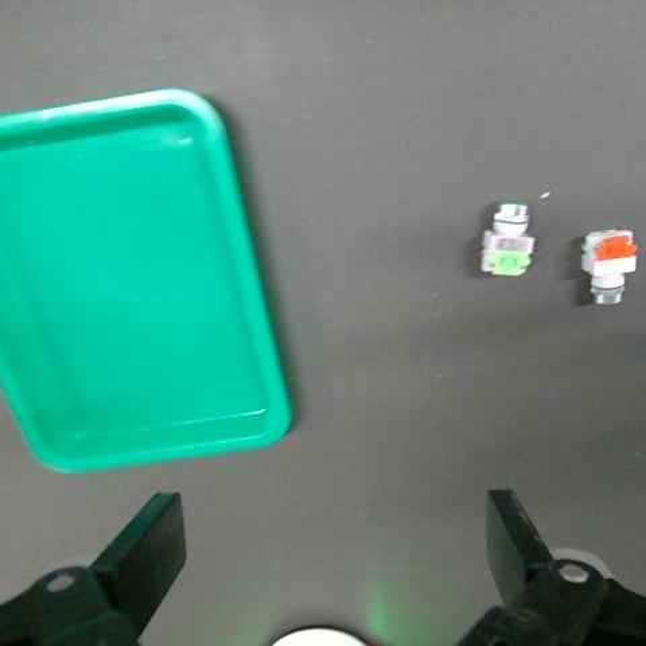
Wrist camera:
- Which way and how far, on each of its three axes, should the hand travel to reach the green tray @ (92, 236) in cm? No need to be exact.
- 24cm to the left, 12cm up and 31cm forward
